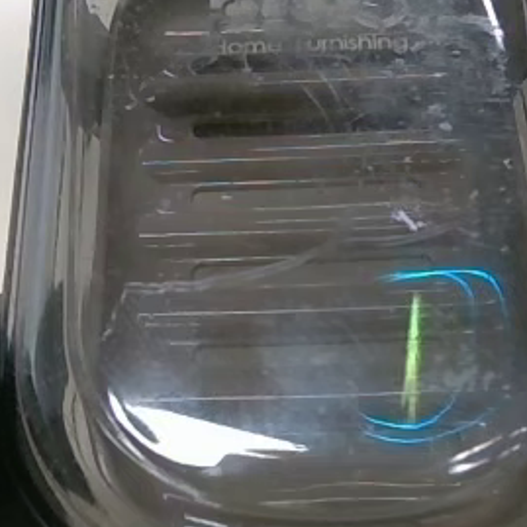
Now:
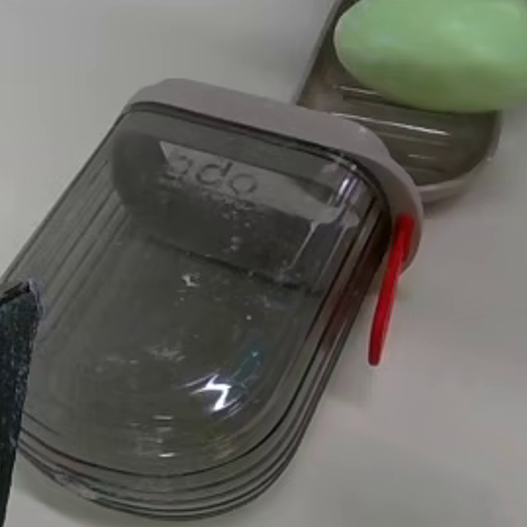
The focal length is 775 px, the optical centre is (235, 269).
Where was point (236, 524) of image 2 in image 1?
out of view
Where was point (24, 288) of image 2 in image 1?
on the gripper
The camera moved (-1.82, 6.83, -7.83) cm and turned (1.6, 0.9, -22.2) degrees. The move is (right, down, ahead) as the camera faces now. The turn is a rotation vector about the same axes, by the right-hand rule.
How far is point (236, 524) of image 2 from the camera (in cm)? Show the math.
In image 1: out of view, so can't triangulate
Depth ≈ 14.6 cm
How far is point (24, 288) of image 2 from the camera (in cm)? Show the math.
In image 1: it moves with the camera, so can't triangulate
Depth ≈ 10.0 cm
